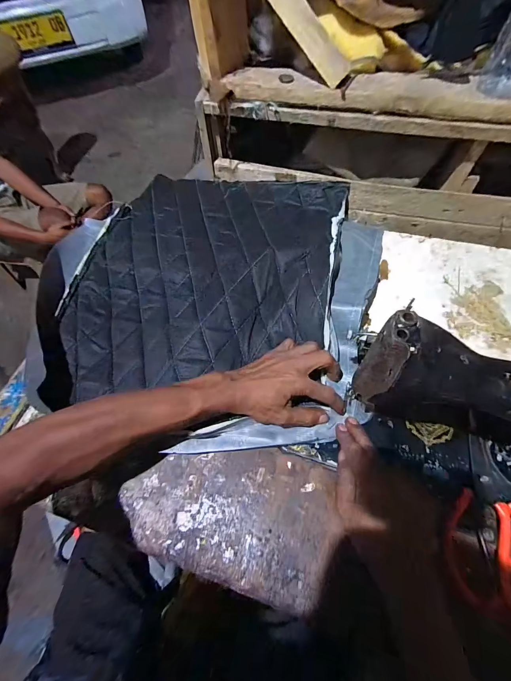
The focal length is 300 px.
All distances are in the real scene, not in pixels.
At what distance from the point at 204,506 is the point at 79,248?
521mm

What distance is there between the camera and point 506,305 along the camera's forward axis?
0.454 m

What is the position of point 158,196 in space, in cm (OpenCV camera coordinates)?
(-20.0, -29.9, 61.1)

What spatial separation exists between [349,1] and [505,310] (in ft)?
1.696

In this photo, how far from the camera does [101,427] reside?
0.290 meters

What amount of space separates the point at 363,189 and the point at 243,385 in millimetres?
474

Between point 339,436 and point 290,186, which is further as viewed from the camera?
point 290,186

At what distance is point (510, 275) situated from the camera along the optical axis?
0.478m

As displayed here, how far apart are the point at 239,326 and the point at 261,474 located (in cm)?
20.6

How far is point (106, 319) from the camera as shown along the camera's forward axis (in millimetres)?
478

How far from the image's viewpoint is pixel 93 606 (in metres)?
0.463

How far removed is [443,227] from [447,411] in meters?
0.414

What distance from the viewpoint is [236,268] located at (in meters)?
0.477

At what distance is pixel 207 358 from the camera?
41.9 centimetres

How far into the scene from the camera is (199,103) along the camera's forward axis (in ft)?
1.718

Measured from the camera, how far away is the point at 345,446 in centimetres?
35.8

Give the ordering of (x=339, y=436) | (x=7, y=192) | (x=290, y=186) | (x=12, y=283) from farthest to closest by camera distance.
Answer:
(x=12, y=283)
(x=7, y=192)
(x=290, y=186)
(x=339, y=436)

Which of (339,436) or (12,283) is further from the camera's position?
(12,283)

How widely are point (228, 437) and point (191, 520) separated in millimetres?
101

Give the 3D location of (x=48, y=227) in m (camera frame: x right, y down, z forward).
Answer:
(-0.834, -0.452, 1.186)

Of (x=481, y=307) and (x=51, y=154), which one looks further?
(x=51, y=154)

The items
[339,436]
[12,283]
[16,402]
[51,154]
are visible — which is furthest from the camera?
[51,154]

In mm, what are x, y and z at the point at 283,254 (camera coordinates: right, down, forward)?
(46, -141, 486)
